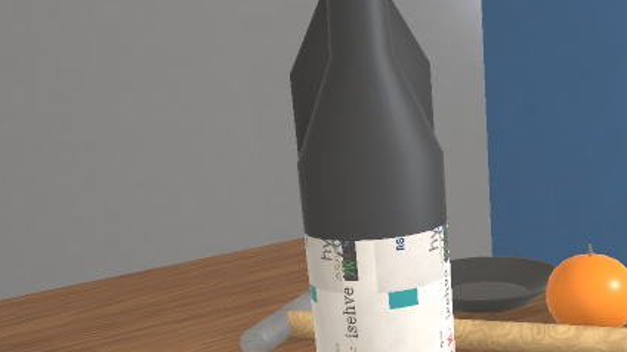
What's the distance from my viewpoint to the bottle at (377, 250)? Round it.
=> Close to 33 cm.
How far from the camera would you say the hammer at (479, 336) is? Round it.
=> 54 cm from the camera.
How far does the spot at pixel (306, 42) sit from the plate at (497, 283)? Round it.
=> The distance is about 41 cm.
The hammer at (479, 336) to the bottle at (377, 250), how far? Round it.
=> Close to 26 cm.
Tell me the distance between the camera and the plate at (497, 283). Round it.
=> It's 73 cm away.
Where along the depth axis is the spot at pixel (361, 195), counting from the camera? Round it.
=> 33 cm.
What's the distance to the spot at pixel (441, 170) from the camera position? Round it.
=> The depth is 35 cm.
